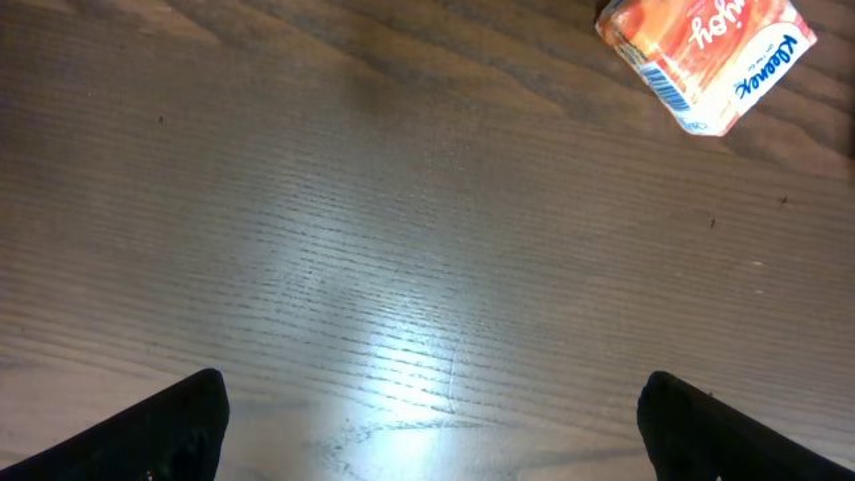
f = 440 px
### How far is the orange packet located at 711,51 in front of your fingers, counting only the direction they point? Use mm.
About 122 mm, forward only.

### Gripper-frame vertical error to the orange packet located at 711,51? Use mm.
Move 65 mm up.

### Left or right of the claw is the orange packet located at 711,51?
Should be right.

